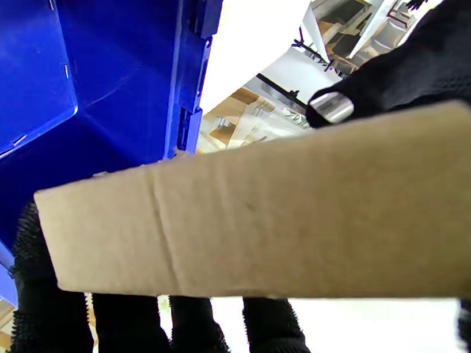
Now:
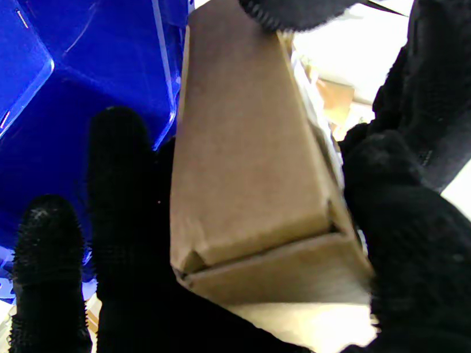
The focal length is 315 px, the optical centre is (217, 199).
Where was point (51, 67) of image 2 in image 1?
[74, 111]
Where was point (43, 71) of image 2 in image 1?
[67, 112]
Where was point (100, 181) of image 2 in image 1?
moved
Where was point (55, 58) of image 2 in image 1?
[80, 106]
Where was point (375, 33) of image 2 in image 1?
hidden
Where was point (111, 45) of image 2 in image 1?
[129, 108]
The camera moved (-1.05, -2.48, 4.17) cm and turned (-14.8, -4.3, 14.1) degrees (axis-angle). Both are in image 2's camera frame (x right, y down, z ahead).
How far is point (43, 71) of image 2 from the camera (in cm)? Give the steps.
Same point in image 1: (67, 112)
Lens distortion: small
Corrected for the turn = (67, 112) rotated by (14.8, 4.3, -14.1) degrees = (55, 62)
Shift in x = 55 - 43 = 12 px
Pixels from centre = 55 - 217 = -162 px
Depth = (focal length · move right - pixels from centre · move ahead) / shift = (315 · (-1.05) - (-162) · 4.17) / 12 = (-330.75 - (-675.54)) / 12 = 344.79 / 12 = 28.7 cm
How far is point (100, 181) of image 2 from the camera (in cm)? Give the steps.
Same point in image 1: it moved, so can't triangulate
Depth by eye ≈ 9.2 cm
